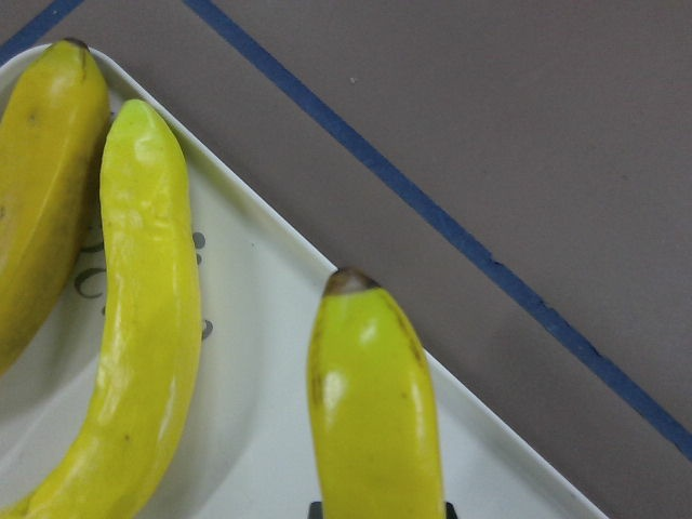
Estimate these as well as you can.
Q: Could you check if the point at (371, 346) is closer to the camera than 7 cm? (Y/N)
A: N
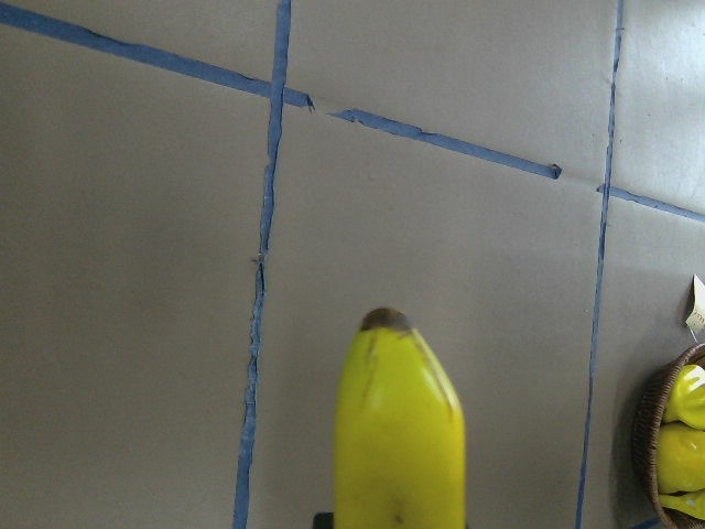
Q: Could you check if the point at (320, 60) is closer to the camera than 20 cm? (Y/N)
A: N
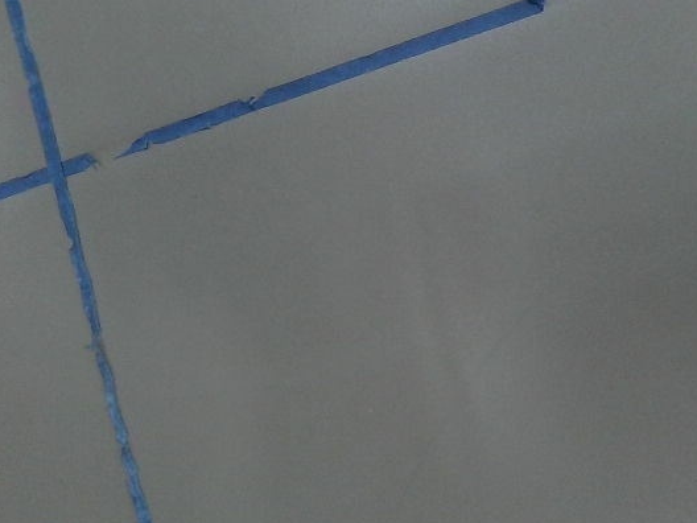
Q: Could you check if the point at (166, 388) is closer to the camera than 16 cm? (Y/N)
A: N
